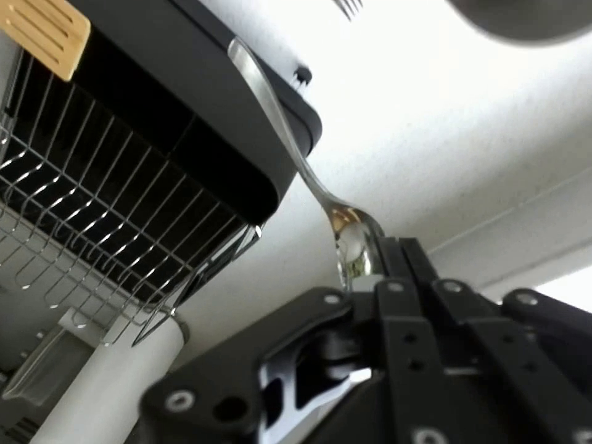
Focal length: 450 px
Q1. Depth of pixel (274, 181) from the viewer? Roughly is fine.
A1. 0.37 m

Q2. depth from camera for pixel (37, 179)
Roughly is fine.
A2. 0.63 m

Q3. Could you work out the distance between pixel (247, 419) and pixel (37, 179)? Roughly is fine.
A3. 0.65 m

